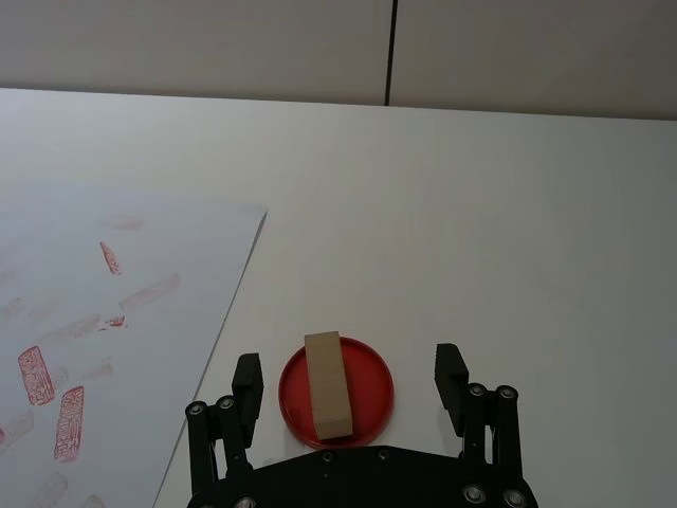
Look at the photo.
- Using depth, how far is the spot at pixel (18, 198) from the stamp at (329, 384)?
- 30.8 cm.
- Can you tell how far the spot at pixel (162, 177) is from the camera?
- 35.0 cm.
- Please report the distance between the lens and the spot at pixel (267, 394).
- 23.8 cm.
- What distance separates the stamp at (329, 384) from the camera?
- 20.1 cm.
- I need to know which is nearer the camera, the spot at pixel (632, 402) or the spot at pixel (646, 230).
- The spot at pixel (632, 402).
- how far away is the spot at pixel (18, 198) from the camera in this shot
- 33.6 cm.
